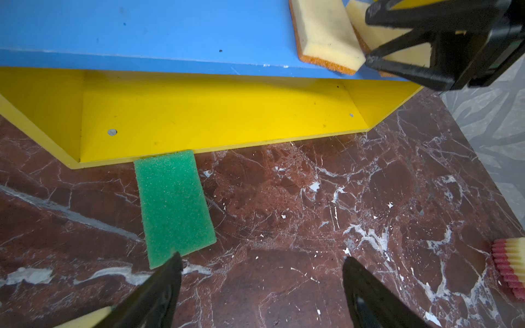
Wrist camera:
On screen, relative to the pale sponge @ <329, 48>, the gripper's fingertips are lower.
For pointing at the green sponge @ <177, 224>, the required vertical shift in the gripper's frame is down.
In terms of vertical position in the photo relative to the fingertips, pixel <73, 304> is further down.
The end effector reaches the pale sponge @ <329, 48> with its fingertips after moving 0.071m to the right, 0.101m up and 0.152m forward.
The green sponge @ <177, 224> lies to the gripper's left.
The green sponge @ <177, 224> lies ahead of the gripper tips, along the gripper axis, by 0.096m.
